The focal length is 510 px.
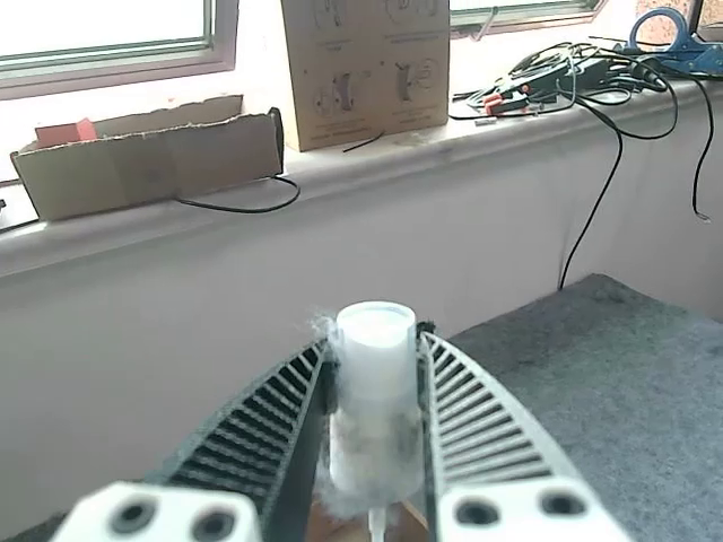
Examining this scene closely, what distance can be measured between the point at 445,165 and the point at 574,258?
0.307 metres

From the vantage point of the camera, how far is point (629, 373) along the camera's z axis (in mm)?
570

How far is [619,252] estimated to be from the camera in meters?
0.806

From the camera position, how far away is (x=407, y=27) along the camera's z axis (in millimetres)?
512

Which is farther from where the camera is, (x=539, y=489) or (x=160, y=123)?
(x=160, y=123)

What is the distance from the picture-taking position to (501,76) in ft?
2.501

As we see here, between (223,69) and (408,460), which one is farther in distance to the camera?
(223,69)

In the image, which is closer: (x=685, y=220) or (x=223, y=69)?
(x=223, y=69)

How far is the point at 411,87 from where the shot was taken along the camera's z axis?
1.783ft

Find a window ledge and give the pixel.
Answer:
[339, 169]

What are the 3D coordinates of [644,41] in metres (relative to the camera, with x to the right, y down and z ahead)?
(0.433, -0.350, 0.780)

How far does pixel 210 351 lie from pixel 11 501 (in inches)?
7.98

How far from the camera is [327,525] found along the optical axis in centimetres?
40.8

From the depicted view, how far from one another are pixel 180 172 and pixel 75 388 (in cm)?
20.8

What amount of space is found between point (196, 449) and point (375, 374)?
4.6 cm

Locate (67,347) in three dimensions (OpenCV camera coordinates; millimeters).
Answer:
(-240, 63, 419)

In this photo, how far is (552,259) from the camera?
2.391 ft

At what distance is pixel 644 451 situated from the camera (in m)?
0.467
